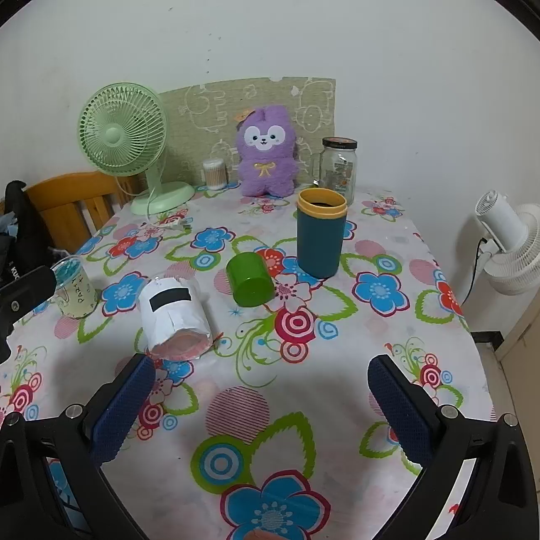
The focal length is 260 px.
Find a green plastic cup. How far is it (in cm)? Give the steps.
Location: (252, 285)
Edge pixels: (242, 253), (257, 305)
Size in pixels = sqrt((257 - 242)^2 + (305 - 253)^2) = 54 px
Actual size ≈ 6.7 cm
Distance from the camera = focal length * actual size / size in pixels = 260 * 6.7 / 54 = 32.3 cm
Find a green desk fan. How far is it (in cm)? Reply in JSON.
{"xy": [123, 122], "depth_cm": 37.3}
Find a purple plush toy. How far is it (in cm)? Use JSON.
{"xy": [266, 136], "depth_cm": 49.9}
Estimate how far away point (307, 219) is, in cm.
29.5
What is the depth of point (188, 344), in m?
0.24
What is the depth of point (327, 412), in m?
0.21
